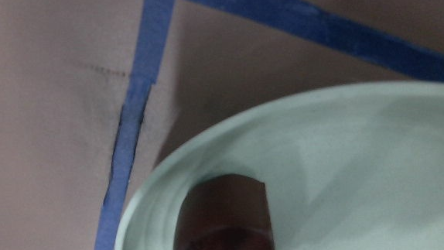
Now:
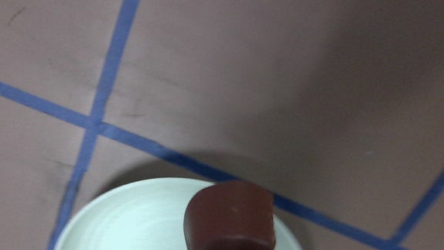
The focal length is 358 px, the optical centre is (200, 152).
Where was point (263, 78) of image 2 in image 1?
out of view
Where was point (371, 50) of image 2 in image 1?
out of view
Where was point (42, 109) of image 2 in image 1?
out of view
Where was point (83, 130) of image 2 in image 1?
out of view
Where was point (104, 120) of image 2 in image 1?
out of view
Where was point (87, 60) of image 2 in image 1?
out of view
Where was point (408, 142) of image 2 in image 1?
out of view
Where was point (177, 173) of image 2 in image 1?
[351, 72]
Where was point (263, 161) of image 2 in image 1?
out of view
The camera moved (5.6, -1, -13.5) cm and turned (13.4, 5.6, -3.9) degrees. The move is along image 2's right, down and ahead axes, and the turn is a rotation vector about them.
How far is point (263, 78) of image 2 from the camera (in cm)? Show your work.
In image 1: out of view, so can't triangulate
Depth by eye ≈ 23.3 cm
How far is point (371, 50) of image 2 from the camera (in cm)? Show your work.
In image 1: out of view, so can't triangulate
Depth by eye ≈ 22.0 cm
